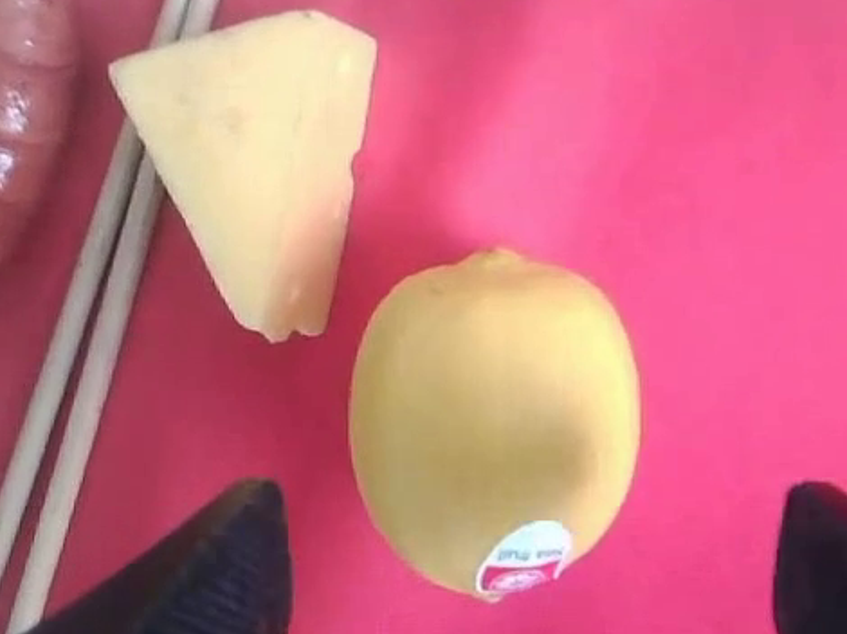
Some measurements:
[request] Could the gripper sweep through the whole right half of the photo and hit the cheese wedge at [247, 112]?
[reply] no
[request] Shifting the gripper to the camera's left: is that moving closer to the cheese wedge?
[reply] yes
